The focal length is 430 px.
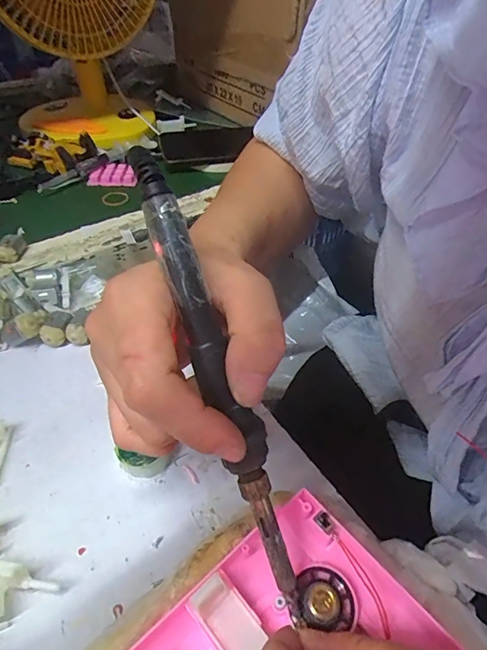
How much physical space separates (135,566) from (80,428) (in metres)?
0.10

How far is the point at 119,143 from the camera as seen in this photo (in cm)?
57.6

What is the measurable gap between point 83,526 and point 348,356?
24.5cm

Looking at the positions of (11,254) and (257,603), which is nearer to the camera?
(257,603)

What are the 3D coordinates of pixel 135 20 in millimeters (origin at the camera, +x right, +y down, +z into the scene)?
(-141, -397, 547)

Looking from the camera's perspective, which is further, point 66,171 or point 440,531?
point 66,171

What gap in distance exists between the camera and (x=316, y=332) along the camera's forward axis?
0.85m

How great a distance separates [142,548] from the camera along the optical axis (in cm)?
23.9

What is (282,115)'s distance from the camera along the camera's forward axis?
32.3 cm

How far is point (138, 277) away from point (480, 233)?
15.6 cm

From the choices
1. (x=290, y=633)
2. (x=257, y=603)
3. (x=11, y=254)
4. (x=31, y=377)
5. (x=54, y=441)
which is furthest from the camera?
(x=11, y=254)

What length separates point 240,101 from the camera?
2.148 ft

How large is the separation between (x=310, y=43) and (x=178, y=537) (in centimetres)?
32.2

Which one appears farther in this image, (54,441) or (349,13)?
(54,441)

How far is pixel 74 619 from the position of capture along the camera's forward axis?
216 mm

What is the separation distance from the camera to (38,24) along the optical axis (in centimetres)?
51.1

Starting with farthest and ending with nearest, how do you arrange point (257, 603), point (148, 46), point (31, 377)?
point (148, 46), point (31, 377), point (257, 603)

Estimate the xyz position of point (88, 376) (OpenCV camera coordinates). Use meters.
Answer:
(-0.117, 0.039, 0.323)

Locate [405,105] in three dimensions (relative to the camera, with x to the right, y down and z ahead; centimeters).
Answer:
(8.1, -10.9, 20.9)

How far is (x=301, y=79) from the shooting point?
0.29 metres

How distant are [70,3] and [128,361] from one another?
0.55 meters

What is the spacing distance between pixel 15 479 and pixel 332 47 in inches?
12.72

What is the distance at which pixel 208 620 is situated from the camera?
18.6 centimetres
